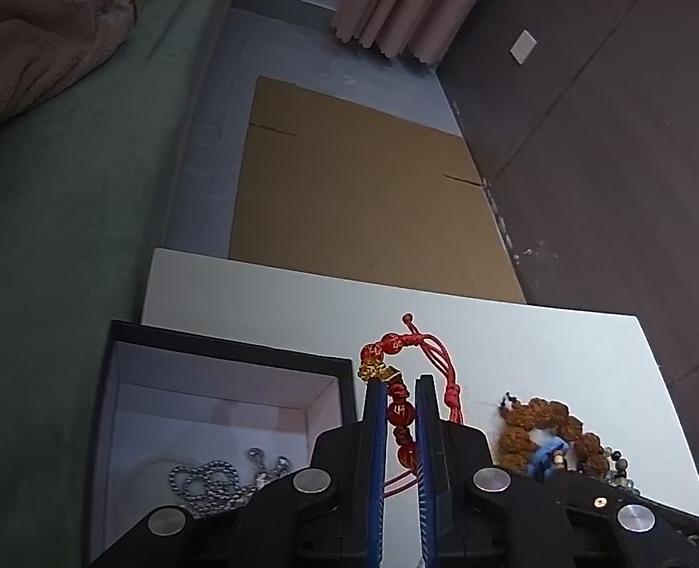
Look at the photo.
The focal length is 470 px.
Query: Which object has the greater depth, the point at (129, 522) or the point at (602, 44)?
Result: point at (602, 44)
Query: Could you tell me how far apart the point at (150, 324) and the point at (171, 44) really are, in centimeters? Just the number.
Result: 33.0
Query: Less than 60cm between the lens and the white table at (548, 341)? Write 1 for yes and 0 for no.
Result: 1
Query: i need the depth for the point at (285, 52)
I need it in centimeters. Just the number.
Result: 137.3
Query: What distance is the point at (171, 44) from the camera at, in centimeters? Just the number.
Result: 41.5
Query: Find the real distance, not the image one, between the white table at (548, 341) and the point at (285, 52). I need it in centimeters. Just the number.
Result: 134.4
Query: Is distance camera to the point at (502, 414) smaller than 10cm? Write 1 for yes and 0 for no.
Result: 0
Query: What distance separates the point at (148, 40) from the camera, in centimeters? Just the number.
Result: 39.7
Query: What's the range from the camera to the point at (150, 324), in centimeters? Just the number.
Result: 23.7
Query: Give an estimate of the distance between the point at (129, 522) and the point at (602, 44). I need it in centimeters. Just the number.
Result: 123.0
